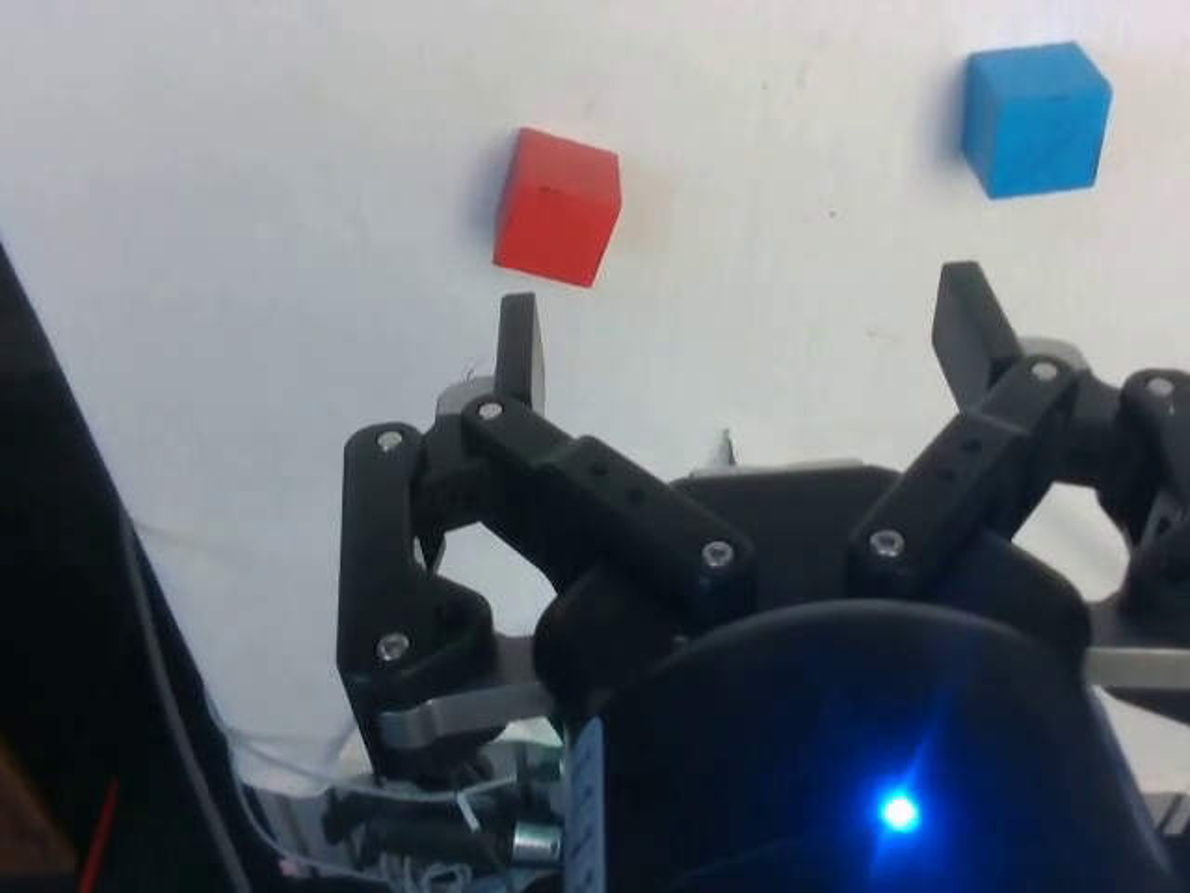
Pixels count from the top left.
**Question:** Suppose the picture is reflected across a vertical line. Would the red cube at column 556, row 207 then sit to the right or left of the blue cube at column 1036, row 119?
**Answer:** right

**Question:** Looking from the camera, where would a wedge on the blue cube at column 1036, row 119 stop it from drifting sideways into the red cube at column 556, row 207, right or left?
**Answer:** left

